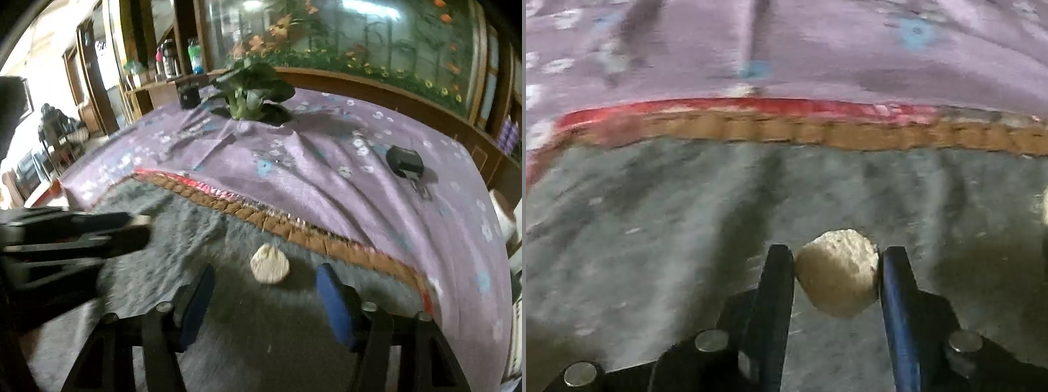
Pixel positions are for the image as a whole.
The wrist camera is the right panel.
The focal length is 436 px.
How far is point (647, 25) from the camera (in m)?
0.24
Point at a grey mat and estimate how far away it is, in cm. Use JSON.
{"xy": [671, 248], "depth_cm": 15.8}
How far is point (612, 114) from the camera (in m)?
0.19
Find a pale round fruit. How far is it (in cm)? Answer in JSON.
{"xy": [838, 281], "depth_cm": 12.0}
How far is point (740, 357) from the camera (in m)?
0.07
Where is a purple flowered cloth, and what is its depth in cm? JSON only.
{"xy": [769, 29], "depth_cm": 23.7}
